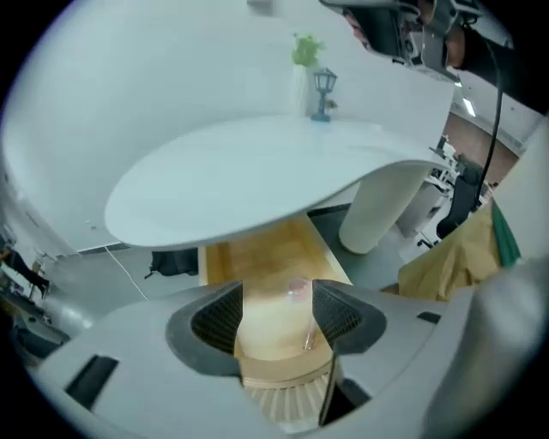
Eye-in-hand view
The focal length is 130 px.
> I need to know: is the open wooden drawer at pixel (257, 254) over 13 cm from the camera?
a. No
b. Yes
b.
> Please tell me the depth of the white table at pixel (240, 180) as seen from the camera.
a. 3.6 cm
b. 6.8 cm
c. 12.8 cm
c.
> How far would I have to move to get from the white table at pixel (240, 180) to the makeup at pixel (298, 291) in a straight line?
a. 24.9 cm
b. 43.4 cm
a.
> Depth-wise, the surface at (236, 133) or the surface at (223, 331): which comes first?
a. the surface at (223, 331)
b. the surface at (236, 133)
a.
